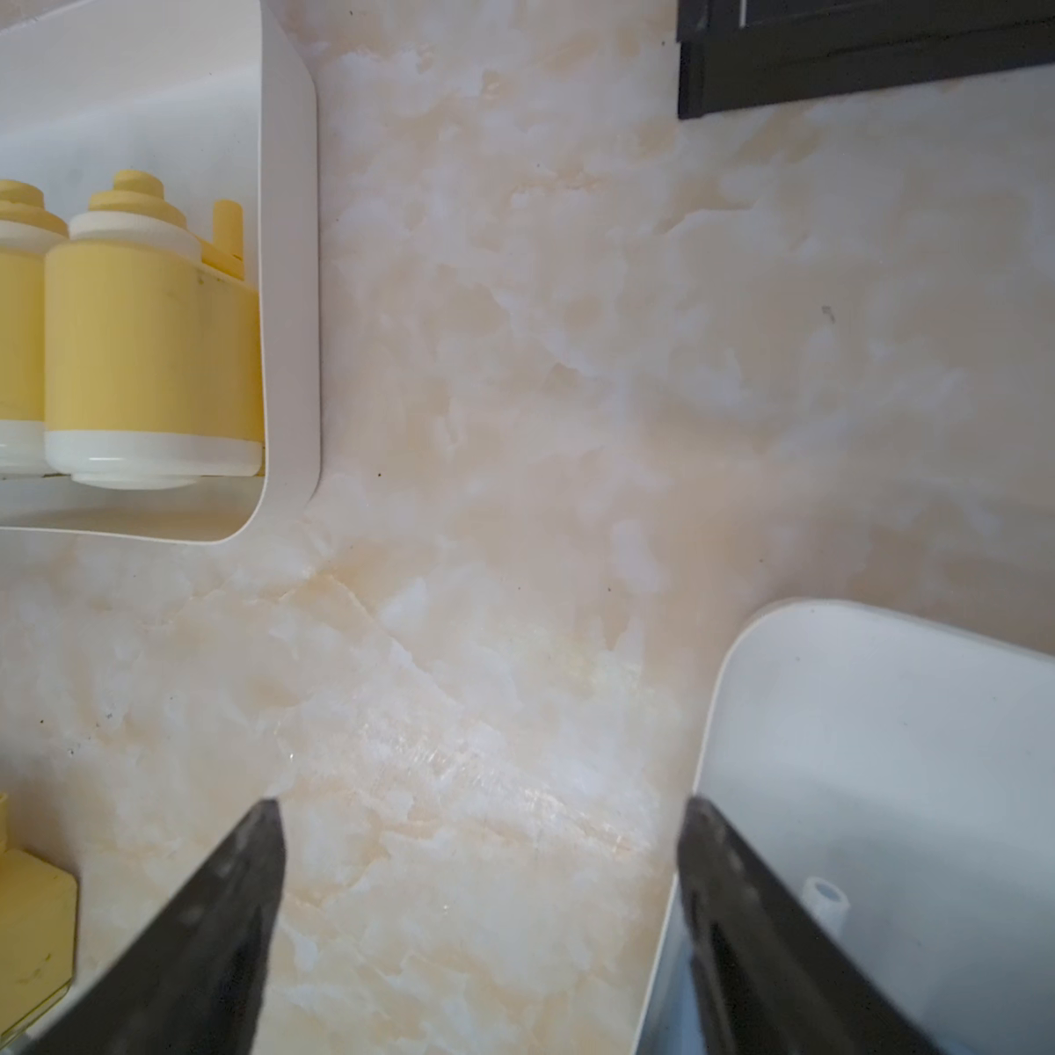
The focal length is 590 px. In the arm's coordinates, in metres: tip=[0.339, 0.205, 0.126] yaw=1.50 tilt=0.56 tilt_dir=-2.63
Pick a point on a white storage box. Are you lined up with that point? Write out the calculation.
White storage box: at (162, 85)
Where the gripper would land: (593, 666)
Error right in the picture ≈ -0.187 m
Error up in the picture ≈ 0.220 m
Picture right, in the arm's axes = (cos(yaw), sin(yaw)) = (cos(1.50), sin(1.50)) = (0.071, 0.997)
Picture up, in the arm's axes = (-sin(yaw), cos(yaw)) = (-0.997, 0.071)
Move = error right × picture right + error up × picture up = -0.187 × (0.071, 0.997) + 0.220 × (-0.997, 0.071) = (-0.233, -0.171) m
Target = tip + move = (0.339, 0.205) + (-0.233, -0.171) = (0.106, 0.034) m
Distance to move = √((-0.233)² + (-0.171)²) = 0.289 m
Lined up (within 0.02 m)? 0.289 ≥ 0.02, so no
